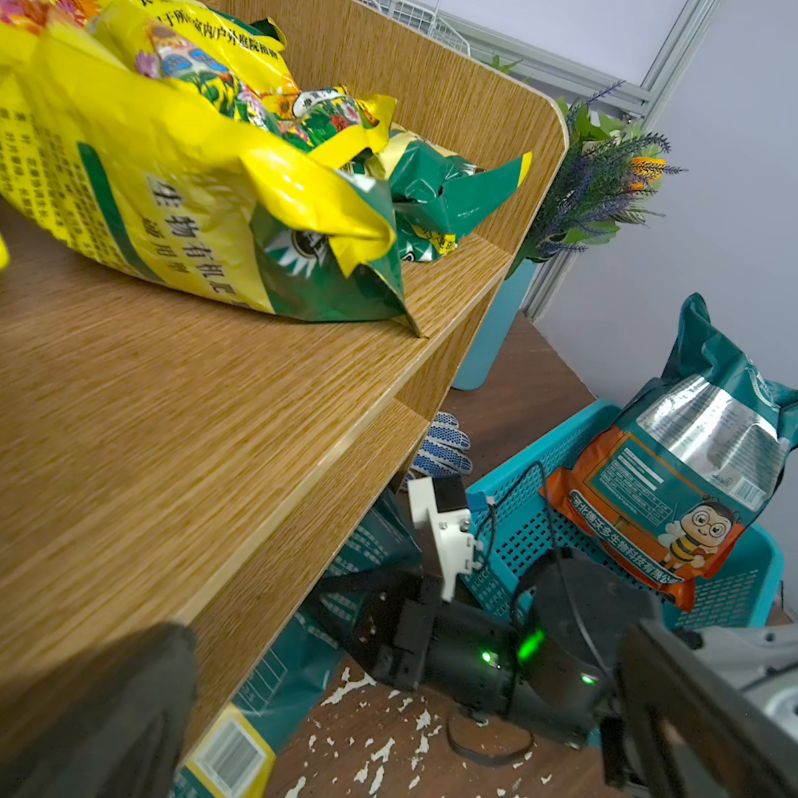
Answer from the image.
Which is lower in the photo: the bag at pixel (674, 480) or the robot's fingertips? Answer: The robot's fingertips
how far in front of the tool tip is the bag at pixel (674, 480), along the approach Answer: 30 centimetres
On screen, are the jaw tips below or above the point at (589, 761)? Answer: Above
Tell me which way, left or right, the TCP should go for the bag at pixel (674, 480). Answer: Right
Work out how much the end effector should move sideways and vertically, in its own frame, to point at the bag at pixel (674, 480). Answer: Right 28 centimetres, down 18 centimetres
